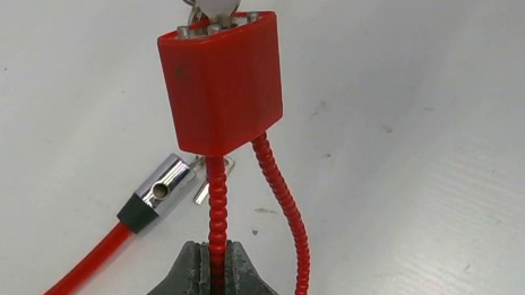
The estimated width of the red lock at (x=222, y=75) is 3 centimeters.
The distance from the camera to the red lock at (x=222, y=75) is 11 centimeters.
